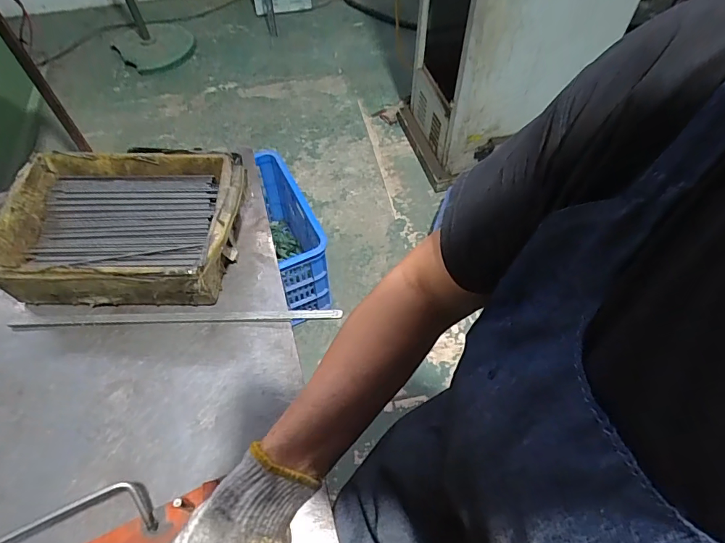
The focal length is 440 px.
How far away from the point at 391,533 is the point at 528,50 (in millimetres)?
1227

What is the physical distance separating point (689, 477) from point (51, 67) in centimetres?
253.2

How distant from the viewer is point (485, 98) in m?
1.313

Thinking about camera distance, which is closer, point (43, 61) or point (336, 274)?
point (336, 274)

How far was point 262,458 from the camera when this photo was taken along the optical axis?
12.34 inches

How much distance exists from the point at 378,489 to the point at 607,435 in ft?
1.077

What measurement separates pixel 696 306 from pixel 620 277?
32 mm

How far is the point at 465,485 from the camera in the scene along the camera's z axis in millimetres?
286

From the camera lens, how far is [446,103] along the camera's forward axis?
55.83 inches

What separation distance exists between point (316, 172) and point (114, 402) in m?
1.262

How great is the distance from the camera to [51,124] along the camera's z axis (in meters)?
1.820

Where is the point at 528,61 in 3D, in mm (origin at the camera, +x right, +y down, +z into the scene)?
(463, -588, 1235)

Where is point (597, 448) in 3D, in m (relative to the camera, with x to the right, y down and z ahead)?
(0.112, 0.085, 0.211)

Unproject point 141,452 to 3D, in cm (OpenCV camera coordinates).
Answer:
(-20.6, 16.9, 40.6)

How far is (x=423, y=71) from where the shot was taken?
5.102 ft

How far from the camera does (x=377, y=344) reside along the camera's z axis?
35.4cm

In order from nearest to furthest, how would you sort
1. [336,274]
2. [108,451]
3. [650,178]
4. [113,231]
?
[650,178], [108,451], [113,231], [336,274]

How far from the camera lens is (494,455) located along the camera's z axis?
0.261 meters

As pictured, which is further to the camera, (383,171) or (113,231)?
(383,171)

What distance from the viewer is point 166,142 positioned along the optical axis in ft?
5.876

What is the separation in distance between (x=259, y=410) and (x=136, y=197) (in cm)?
29.6

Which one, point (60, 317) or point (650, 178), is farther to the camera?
point (60, 317)

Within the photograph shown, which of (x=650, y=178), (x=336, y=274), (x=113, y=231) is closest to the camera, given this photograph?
(x=650, y=178)
